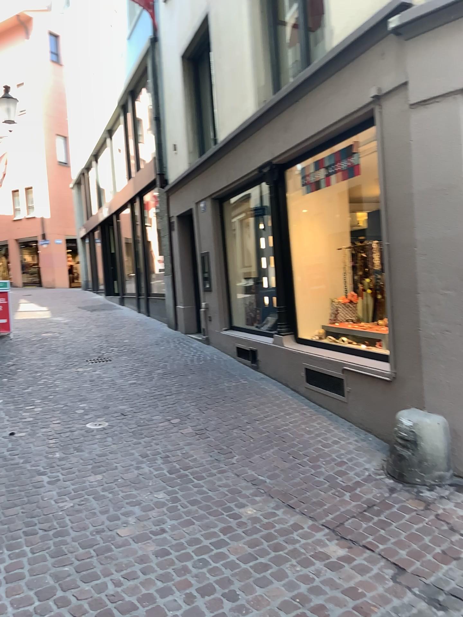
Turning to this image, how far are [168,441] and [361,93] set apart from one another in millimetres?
3321

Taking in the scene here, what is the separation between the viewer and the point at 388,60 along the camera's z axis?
149 inches

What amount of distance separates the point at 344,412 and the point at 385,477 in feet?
4.01

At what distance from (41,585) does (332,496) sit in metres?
1.86

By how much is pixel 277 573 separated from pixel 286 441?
179 cm

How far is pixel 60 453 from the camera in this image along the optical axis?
14.0 feet

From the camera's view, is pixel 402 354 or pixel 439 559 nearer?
pixel 439 559

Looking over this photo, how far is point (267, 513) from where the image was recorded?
327 centimetres

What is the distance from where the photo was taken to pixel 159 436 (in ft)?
15.2

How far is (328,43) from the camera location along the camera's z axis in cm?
452

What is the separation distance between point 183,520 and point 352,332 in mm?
2465

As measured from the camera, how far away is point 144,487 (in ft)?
12.0

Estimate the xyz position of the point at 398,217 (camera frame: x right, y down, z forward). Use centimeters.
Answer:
(123, -67, 383)

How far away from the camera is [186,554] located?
9.27 feet

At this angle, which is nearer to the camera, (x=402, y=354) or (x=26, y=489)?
(x=26, y=489)

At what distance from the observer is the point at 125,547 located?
9.50 feet

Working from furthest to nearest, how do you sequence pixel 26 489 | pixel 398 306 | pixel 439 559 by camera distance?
1. pixel 398 306
2. pixel 26 489
3. pixel 439 559

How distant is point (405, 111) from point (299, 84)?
4.93 feet

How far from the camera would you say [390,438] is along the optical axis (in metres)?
3.97

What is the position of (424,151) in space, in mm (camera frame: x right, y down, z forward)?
(1332, -1075, 3564)

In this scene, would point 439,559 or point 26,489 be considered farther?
point 26,489

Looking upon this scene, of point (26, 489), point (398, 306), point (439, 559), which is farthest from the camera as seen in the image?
point (398, 306)

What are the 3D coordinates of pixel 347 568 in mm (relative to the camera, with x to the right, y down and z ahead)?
(601, 1374, 2691)
